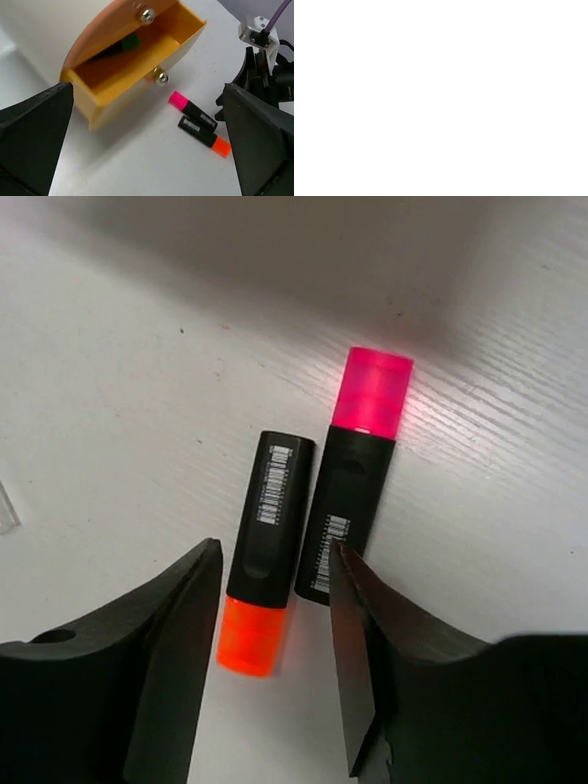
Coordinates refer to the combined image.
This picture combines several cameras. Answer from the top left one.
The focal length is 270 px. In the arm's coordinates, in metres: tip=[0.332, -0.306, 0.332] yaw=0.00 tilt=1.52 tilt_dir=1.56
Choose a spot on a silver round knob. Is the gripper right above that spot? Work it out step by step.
Silver round knob: at (145, 14)
Where the gripper would land: (80, 190)
Offset right in the picture: about 0.025 m
Offset up in the picture: about 0.162 m
Picture right, in the arm's axes = (cos(yaw), sin(yaw)) = (cos(0.00), sin(0.00)) = (1.000, 0.000)
Picture up, in the arm's axes = (-sin(yaw), cos(yaw)) = (0.000, 1.000)
Move = offset right * picture right + offset up * picture up = 0.025 * (1.000, 0.000) + 0.162 * (0.000, 1.000) = (0.025, 0.162) m
New position = tip + move = (0.332, -0.306) + (0.025, 0.162) = (0.357, -0.144) m
Length of the move = sqrt(0.025^2 + 0.162^2) = 0.164 m
Lined up (within 0.02 m)? 0.164 >= 0.02, so no
